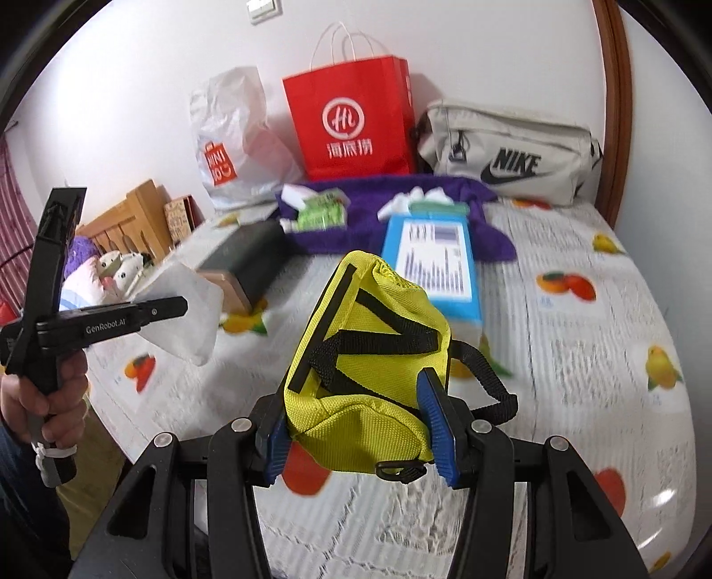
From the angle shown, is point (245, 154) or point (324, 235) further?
point (245, 154)

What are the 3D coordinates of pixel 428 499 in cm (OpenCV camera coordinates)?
(4.6, 13.5, 14.9)

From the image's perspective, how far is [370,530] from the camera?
0.139 meters

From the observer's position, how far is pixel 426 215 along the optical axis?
11.48 inches

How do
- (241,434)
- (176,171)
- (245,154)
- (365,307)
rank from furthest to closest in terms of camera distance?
(176,171) → (245,154) → (365,307) → (241,434)

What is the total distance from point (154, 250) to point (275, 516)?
3.817ft

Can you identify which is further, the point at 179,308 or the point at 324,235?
the point at 324,235

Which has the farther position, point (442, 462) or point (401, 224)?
point (401, 224)

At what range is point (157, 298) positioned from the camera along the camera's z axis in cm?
19.3

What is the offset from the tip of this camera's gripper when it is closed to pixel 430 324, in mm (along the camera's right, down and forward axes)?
(35, -25, 14)

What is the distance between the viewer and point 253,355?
0.870ft

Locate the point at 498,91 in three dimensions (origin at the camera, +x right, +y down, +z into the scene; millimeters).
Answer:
(293, -455, 402)

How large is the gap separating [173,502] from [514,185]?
555mm

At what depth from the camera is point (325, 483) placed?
0.168m

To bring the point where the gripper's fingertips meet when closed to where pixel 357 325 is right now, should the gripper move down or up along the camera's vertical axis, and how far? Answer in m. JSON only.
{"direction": "up", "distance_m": 0.025}

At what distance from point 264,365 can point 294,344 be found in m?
0.037

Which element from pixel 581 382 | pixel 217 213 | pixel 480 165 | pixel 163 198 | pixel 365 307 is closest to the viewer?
pixel 365 307

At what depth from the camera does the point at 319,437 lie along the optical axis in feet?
0.279

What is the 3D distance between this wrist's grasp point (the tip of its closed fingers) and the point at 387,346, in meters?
0.019

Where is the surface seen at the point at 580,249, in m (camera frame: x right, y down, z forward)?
(0.325, -0.079, 0.306)

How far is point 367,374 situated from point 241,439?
69 millimetres

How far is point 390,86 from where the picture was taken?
1.226ft

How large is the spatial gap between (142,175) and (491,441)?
130.4 centimetres

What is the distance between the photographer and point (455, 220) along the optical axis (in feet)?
0.914

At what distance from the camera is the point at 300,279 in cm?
34.5

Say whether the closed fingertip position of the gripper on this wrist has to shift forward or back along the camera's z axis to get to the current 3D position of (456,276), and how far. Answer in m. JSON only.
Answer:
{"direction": "forward", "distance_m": 0.089}

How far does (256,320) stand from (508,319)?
275 mm
